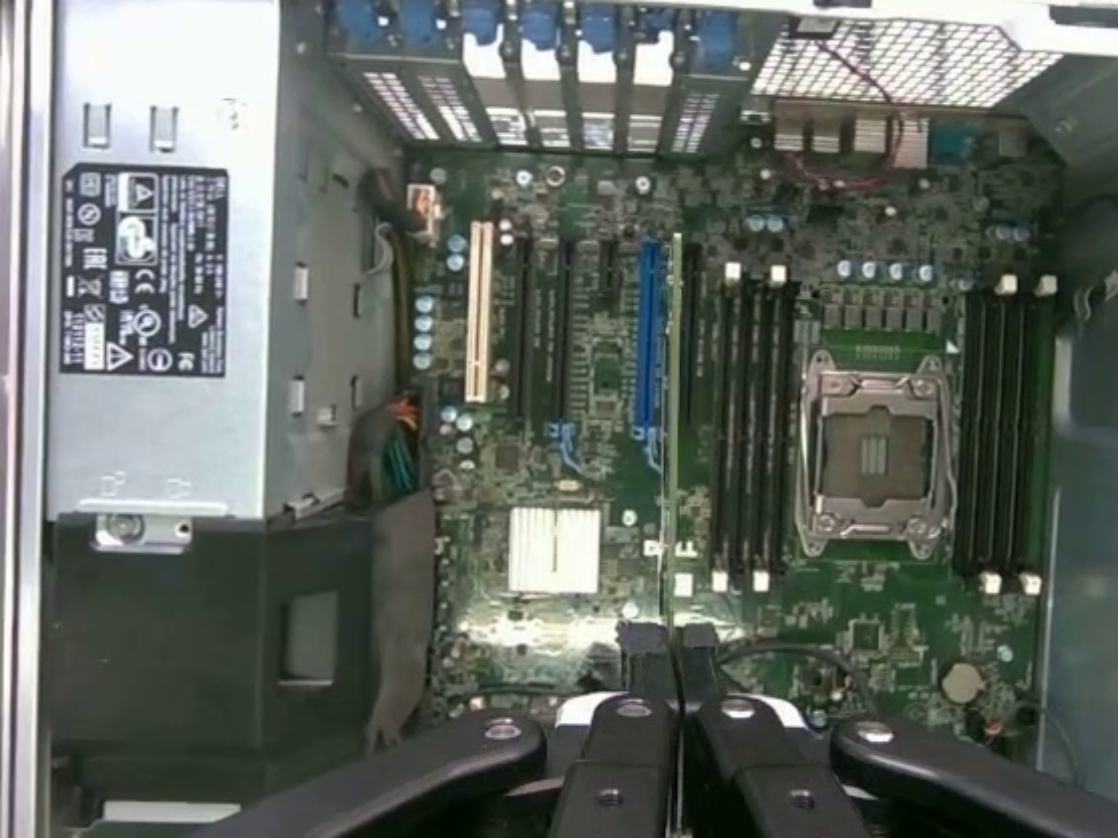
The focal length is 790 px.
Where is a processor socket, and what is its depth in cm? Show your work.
Position in the image: (875, 479)
Endpoints: (873, 539), (880, 373)
Span in the image = sqrt((880 - 873)^2 + (539 - 373)^2) = 166 px
True span ≈ 8.3 cm
Distance from the camera = focal length * true span / span in the image = 790 * 8.3 / 166 = 39.5 cm
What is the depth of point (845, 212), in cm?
39.3
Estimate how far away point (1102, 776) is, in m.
0.35
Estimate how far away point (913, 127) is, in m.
0.36
